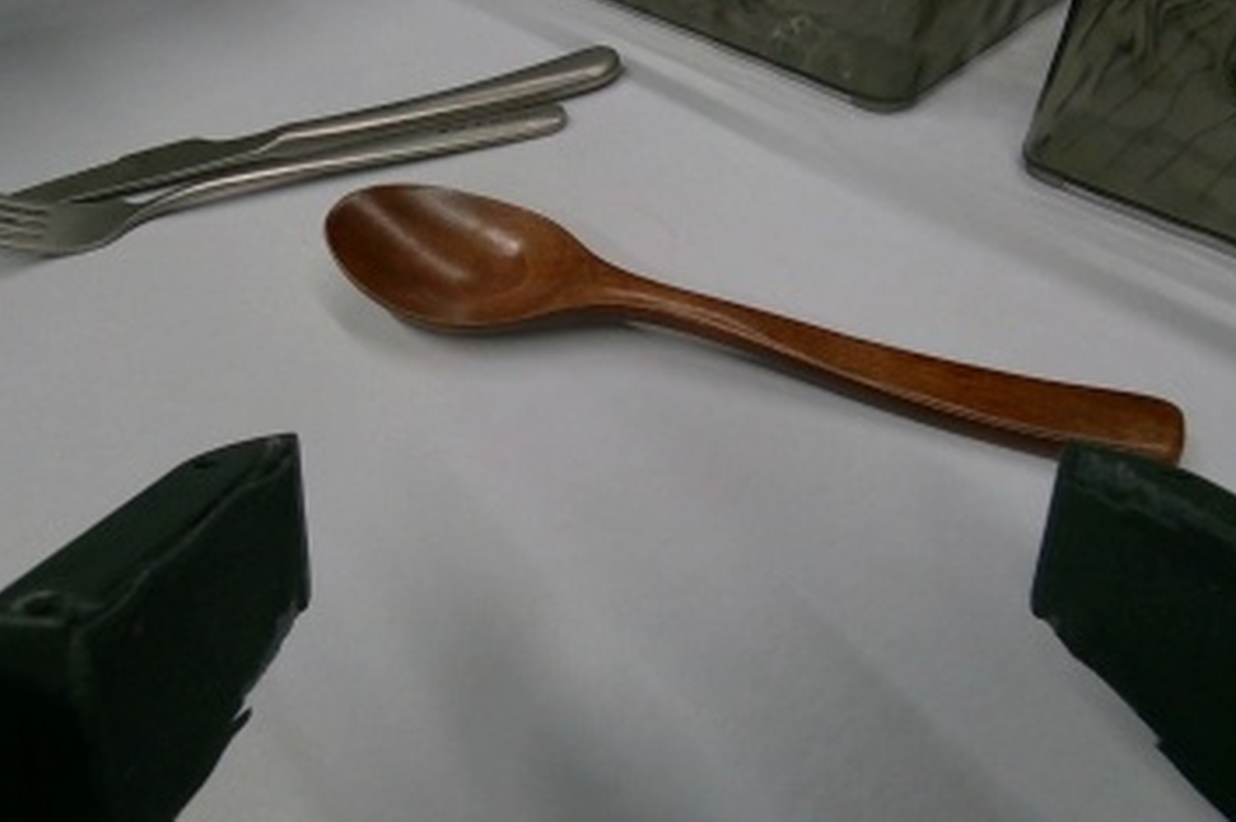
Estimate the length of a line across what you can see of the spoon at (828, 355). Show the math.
Physical size ~ 17.6 cm
Edge pixels: (327, 230), (1180, 443)
Size in pixels = sqrt((1180 - 327)**2 + (443 - 230)**2) = 879 px
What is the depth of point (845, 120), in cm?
20.6
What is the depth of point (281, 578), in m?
0.079
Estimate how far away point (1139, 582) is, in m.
0.074
